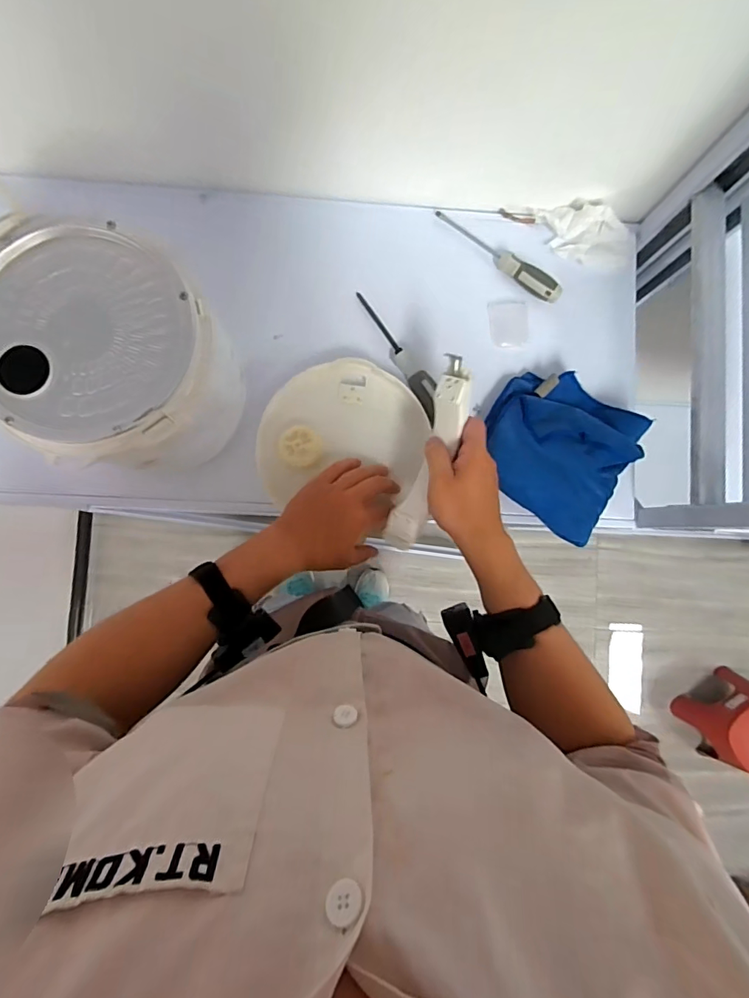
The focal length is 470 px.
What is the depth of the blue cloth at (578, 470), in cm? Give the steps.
Opposite edges: (490, 406), (615, 488)
Real size across the line of sight ≈ 18.2 cm
Size in the image = √((615 − 490)² + (488 − 406)²) = 149 px
Depth = focal length × real size ÷ size in the image = 470 × 18.2 ÷ 149 = 57.4 cm
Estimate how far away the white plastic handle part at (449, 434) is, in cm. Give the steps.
Opposite edges: (462, 359), (395, 547)
Real size across the line of sight ≈ 20.4 cm
Size in the image = √((462 − 395)² + (547 − 359)²) = 200 px
Depth = focal length × real size ÷ size in the image = 470 × 20.4 ÷ 200 = 47.9 cm
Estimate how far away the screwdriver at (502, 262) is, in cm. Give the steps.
Opposite edges: (435, 211), (559, 297)
Real size across the line of sight ≈ 19.2 cm
Size in the image = √((559 − 435)² + (297 − 211)²) = 151 px
Depth = focal length × real size ÷ size in the image = 470 × 19.2 ÷ 151 = 59.8 cm
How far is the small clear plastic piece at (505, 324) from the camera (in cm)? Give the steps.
Opposite edges: (508, 300), (508, 349)
Real size across the line of sight ≈ 6.3 cm
Size in the image = 349 − 300 = 49 px
Depth = focal length × real size ÷ size in the image = 470 × 6.3 ÷ 49 = 60.4 cm
